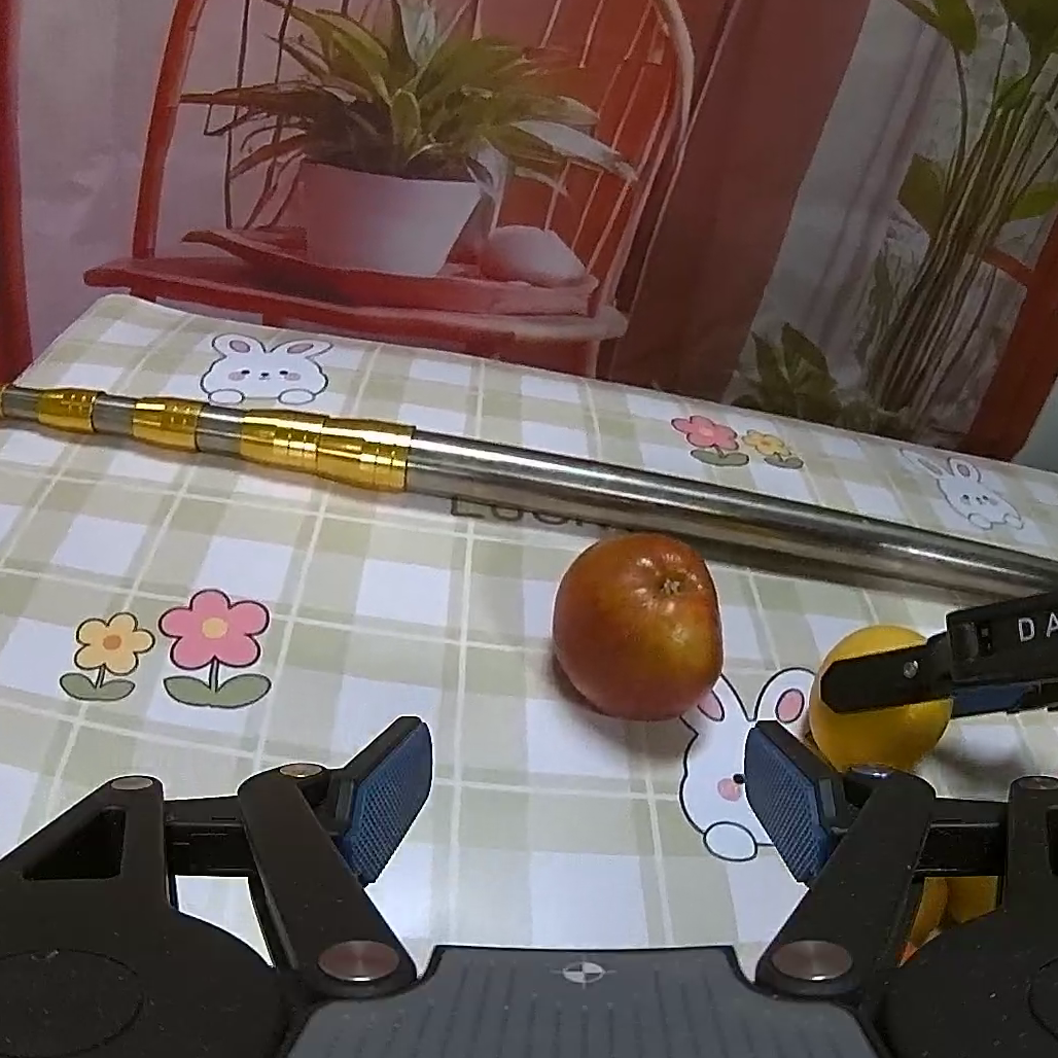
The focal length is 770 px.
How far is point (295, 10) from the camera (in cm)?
41.9
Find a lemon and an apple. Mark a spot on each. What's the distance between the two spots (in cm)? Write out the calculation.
Lemon: pixel (893, 737), depth ≈ 25.4 cm
Apple: pixel (636, 606), depth ≈ 25.1 cm
Difference across the image ≈ 10.5 cm
Depth difference = 25.4 − 25.1 = 0.3 cm
Total distance = √(difference across the image² + depth difference²) = √(10.5² + 0.3²) = 10.5 cm
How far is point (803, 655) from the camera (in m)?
0.33
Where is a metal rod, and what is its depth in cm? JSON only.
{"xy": [367, 454], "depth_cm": 32.6}
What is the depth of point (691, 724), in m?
0.28
